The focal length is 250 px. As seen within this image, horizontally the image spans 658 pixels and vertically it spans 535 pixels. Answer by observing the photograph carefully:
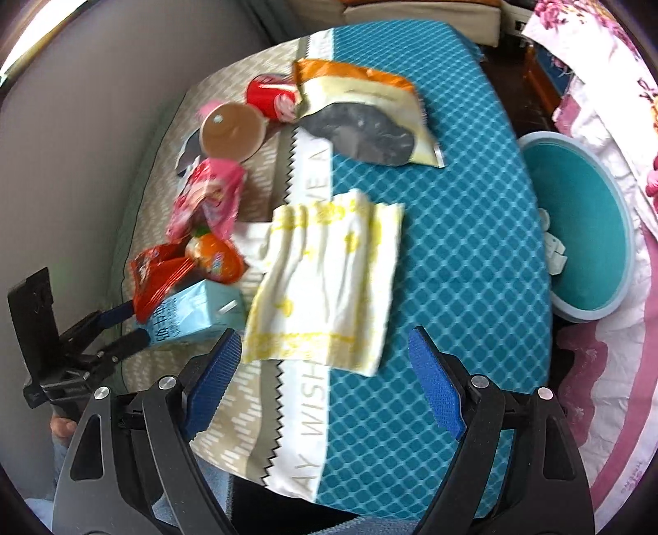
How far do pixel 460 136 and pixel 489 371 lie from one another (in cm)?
19.8

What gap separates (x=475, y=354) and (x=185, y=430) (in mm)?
175

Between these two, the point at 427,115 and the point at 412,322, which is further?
the point at 427,115

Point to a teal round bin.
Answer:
[584,231]

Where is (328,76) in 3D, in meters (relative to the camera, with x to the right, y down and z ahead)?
(0.003, -0.153, 0.163)

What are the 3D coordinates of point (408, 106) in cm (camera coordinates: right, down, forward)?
(6.8, -13.0, 16.9)

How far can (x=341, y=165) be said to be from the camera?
0.22 meters

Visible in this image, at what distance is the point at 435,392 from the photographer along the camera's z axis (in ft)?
0.26

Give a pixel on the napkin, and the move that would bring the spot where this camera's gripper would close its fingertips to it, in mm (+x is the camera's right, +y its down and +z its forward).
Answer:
(329, 280), offset (3, -25, 63)

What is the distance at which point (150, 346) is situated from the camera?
7.54 inches

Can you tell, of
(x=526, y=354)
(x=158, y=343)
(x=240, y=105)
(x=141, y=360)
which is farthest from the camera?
(x=141, y=360)

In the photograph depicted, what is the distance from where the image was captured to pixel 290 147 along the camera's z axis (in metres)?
0.24

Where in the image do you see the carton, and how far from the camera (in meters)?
(193,313), 0.177 meters

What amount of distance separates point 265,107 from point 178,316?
21.7 cm

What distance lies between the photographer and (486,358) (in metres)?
0.14

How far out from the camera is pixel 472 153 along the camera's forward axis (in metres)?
0.18

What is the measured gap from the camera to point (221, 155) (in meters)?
0.24

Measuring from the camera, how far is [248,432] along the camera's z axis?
18.4 centimetres

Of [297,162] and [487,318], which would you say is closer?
[487,318]

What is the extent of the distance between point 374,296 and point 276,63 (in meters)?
0.39
